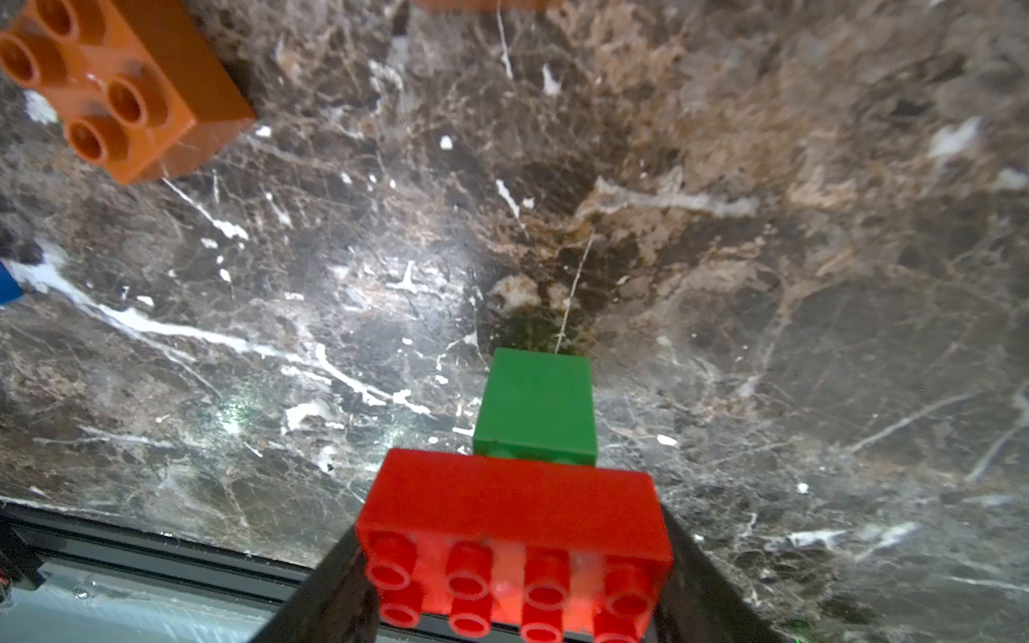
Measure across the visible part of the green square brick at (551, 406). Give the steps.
Actual size ≈ 3.1 cm
Edges: (481, 400), (593, 411)
Size in the image = √((593 − 481)² + (411 − 400)²) = 113 px
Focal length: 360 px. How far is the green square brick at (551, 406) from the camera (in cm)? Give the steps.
Depth = focal length × actual size / size in the image = 360 × 3.1 / 113 = 9.9 cm
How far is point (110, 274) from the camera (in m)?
0.129
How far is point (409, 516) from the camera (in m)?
0.075
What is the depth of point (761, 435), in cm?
12.9
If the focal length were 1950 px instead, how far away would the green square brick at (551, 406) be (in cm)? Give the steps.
Depth = focal length × actual size / size in the image = 1950 × 3.1 / 113 = 53.5 cm
